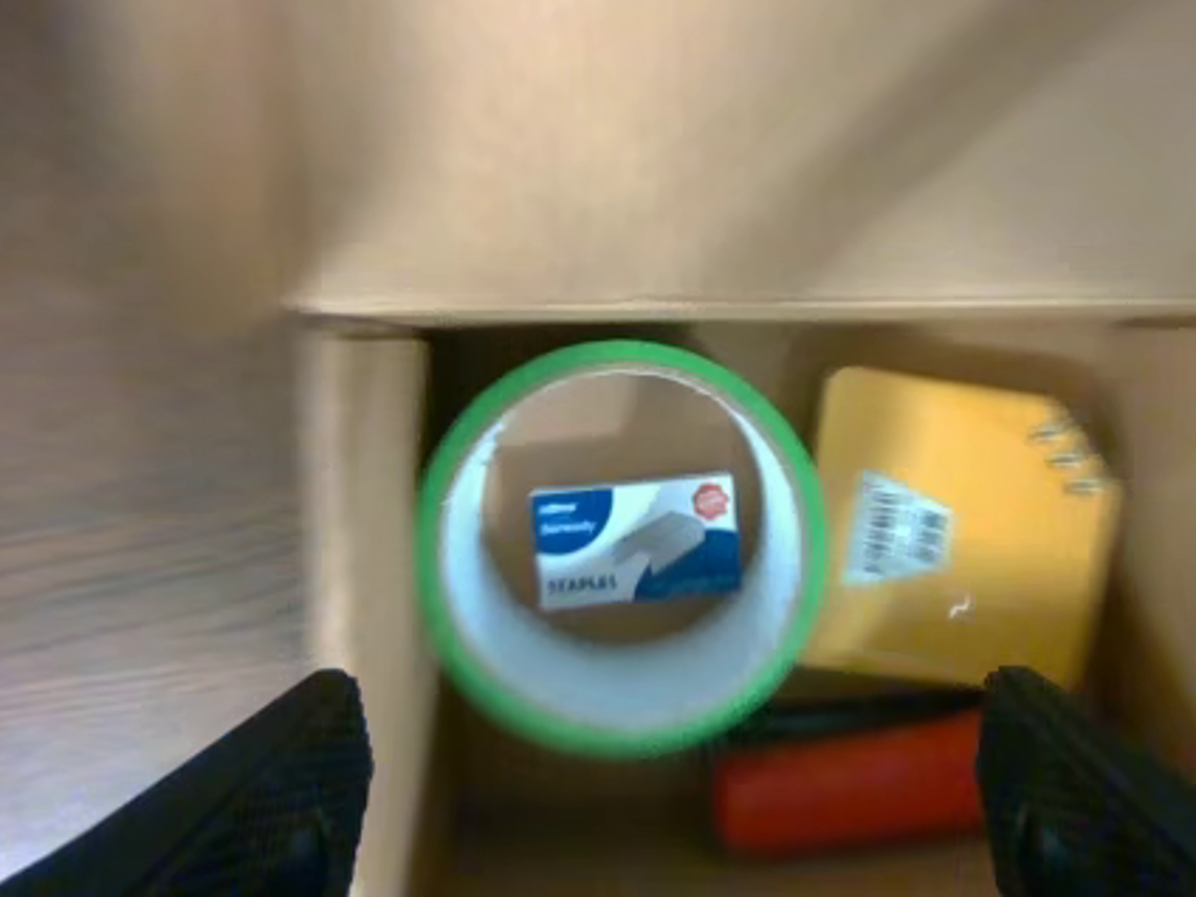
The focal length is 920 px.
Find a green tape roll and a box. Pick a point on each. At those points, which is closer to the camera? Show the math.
Green tape roll: pixel (641, 698), depth ≈ 20.8 cm
Box: pixel (1081, 139), depth ≈ 14.2 cm
Compare the depths: 14.2 < 20.8
Closer: box
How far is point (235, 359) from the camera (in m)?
0.238
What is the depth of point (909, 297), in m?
0.148
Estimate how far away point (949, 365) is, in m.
0.247
